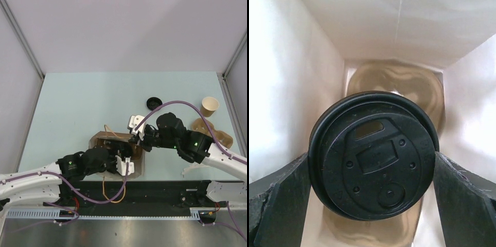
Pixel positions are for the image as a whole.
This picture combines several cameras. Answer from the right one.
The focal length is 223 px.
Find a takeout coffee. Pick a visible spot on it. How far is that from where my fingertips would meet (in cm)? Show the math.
Where the fingertips would meet: at (373, 158), depth ≈ 14.9 cm
Takeout coffee: at (373, 155), depth ≈ 13.3 cm
Forward = object depth - fingertip depth = 13.3 - 14.9 = -1.6 cm
Right of the fingertips ≈ 0.0 cm
Down from the fingertips ≈ -0.3 cm
Total distance = √(forward² + right² + down²) = √((-1.6)² + 0.0² + (-0.3)²) = 1.6 cm
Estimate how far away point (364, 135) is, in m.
0.13
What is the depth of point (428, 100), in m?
0.25
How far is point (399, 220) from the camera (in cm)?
25.8
